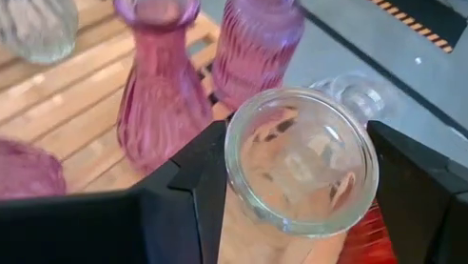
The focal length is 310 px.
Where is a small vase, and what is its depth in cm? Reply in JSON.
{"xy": [27, 10], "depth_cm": 22.5}
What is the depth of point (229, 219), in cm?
22.4
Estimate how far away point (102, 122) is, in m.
0.243
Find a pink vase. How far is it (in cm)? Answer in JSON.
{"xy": [262, 31], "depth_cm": 21.8}
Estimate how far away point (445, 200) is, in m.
0.060
